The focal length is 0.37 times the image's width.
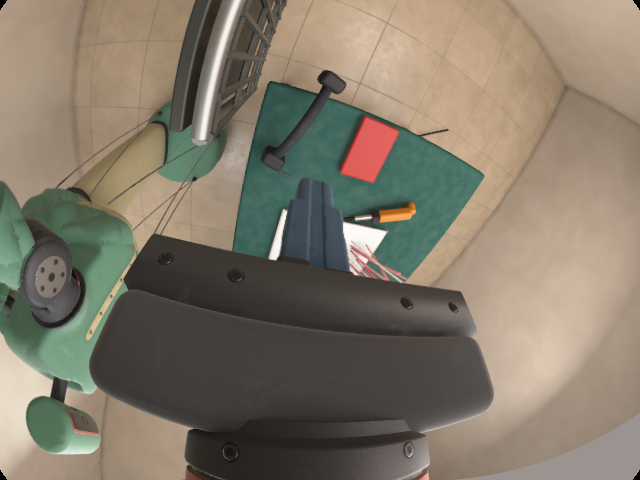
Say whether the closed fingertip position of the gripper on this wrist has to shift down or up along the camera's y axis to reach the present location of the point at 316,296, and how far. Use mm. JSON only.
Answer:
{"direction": "down", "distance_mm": 45}

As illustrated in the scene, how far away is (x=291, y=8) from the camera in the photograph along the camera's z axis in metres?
0.854

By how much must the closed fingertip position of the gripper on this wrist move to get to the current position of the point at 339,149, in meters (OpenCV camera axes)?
(0.070, -0.274, 0.607)

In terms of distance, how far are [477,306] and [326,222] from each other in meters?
2.771

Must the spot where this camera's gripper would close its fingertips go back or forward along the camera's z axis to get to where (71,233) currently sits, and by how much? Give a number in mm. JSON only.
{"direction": "forward", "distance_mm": 196}

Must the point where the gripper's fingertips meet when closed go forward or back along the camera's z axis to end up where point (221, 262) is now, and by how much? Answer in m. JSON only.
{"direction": "back", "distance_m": 0.089}

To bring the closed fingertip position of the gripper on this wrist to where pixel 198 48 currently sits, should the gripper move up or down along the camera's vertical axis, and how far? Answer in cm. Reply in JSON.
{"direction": "up", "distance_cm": 15.2}

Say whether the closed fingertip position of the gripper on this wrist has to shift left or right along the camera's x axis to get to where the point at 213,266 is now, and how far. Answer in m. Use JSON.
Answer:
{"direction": "left", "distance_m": 0.023}

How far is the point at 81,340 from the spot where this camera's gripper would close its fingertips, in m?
0.575

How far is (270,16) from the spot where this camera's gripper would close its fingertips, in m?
0.387

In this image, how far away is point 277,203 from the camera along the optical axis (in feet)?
2.848

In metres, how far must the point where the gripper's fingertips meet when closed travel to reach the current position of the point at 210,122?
0.147

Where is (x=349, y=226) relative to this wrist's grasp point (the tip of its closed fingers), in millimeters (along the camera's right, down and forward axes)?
(126, -25, 818)

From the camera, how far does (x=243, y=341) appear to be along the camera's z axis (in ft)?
0.149

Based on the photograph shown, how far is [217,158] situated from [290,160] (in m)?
0.731

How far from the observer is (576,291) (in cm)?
111.2

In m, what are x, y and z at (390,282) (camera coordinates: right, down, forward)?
(0.023, 0.014, 0.073)

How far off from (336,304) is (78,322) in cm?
55.8

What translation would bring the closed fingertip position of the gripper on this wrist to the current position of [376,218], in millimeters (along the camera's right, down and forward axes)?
(227, -55, 764)

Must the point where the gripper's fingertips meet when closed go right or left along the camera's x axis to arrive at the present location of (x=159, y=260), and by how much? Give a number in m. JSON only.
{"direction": "left", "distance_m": 0.038}
